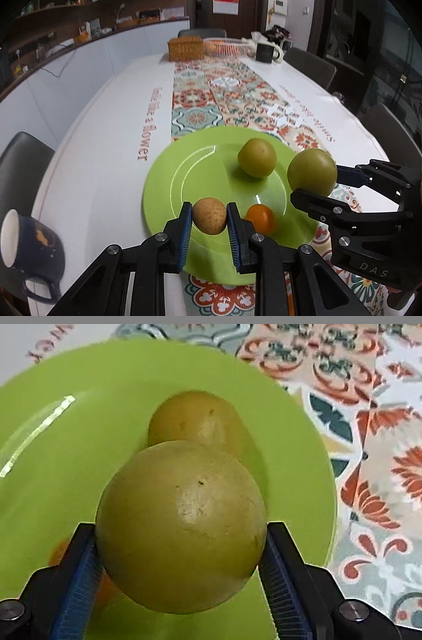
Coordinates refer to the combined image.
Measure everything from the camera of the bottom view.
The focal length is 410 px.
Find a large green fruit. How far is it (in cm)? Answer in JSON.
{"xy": [182, 526], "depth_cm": 9.1}
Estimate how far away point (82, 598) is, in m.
0.089
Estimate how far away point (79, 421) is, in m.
0.245
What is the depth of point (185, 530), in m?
0.090
